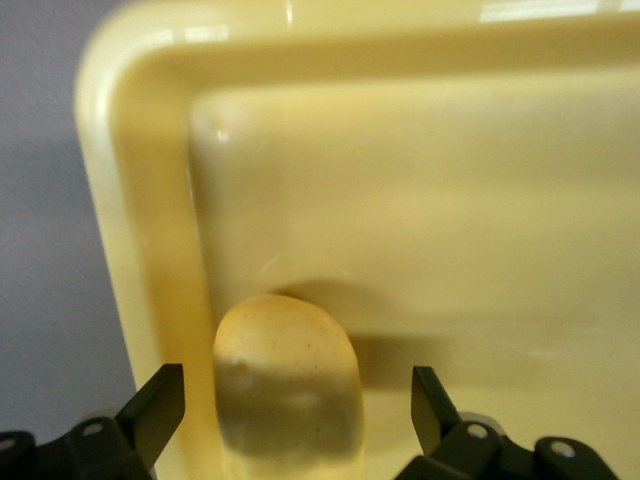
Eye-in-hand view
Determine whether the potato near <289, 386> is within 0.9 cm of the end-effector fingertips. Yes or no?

No.

